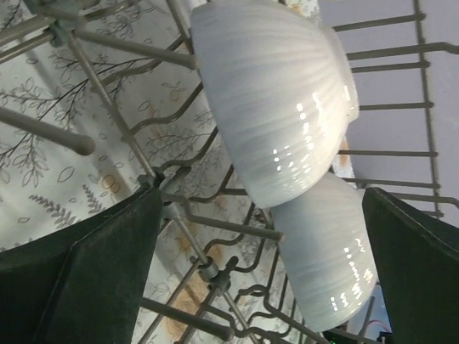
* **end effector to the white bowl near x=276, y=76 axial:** 39 millimetres
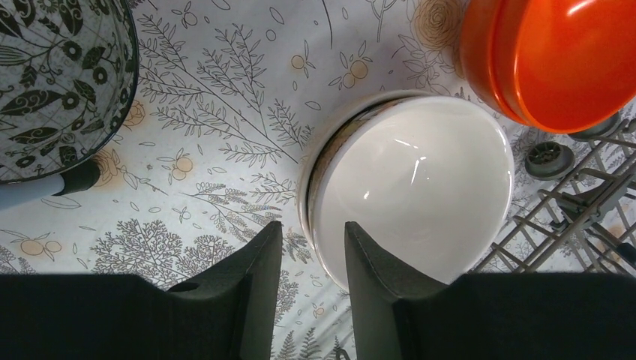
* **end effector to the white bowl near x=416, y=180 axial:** 61 millimetres
